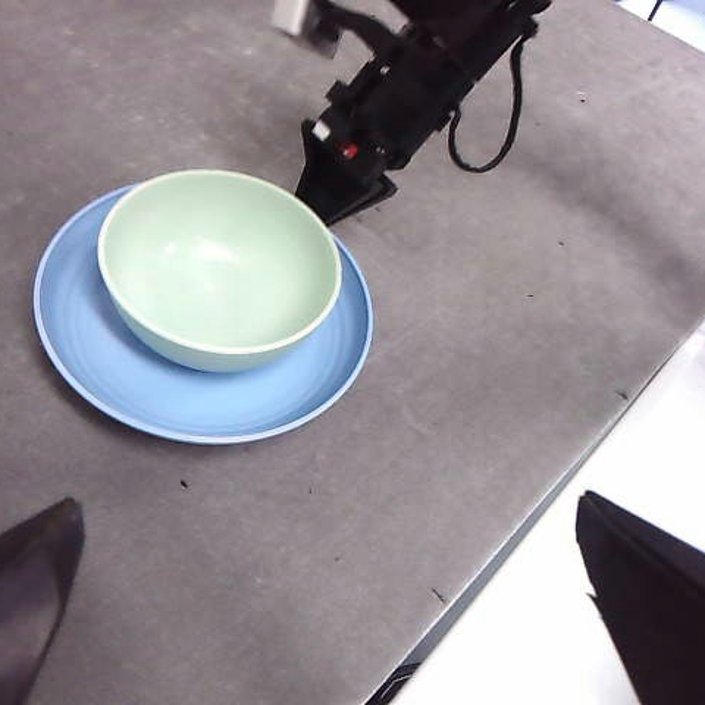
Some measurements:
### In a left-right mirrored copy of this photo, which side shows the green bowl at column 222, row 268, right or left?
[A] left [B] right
B

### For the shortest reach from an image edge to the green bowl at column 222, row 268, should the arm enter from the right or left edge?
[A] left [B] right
A

